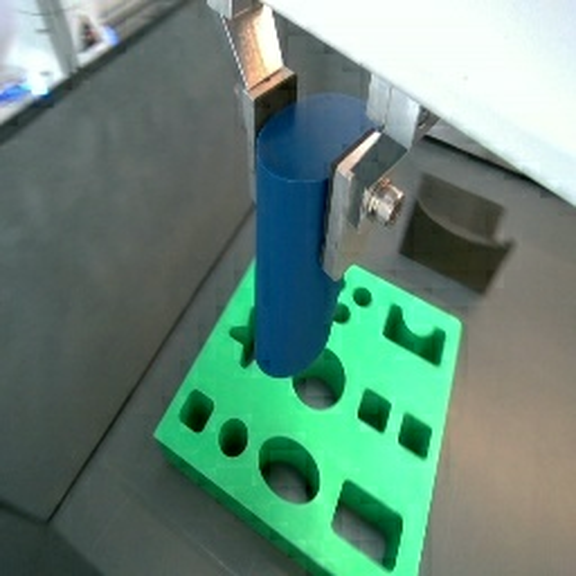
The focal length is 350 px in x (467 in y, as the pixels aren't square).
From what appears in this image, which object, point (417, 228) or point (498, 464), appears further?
point (417, 228)

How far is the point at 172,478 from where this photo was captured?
13.44 inches

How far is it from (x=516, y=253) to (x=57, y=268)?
57.7 centimetres

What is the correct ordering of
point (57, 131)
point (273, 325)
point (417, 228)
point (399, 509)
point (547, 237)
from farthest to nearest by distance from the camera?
point (547, 237) > point (417, 228) > point (57, 131) > point (399, 509) > point (273, 325)

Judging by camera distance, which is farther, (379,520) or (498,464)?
(498,464)

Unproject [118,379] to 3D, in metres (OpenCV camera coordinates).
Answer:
(-0.172, 0.070, 0.369)

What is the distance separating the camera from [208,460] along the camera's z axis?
302 mm

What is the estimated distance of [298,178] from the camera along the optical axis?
0.383ft

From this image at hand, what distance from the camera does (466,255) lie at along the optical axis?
0.440 m

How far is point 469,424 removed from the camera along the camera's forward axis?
14.84 inches

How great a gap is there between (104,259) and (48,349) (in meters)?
0.084

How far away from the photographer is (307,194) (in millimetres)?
119

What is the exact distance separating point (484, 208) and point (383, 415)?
0.303m

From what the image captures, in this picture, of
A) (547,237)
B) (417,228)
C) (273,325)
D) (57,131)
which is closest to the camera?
(273,325)

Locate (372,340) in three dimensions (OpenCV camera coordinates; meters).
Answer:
(0.094, 0.039, 0.364)

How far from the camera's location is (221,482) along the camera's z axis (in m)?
0.294

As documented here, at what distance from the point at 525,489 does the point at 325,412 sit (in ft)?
0.699

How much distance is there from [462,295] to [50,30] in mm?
626

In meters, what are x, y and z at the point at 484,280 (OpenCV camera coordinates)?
(0.262, -0.010, 0.450)

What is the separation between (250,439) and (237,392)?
0.037 metres

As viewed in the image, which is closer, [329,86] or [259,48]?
[259,48]

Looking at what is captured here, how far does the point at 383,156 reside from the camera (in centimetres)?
10.8

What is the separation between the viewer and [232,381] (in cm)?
33.7
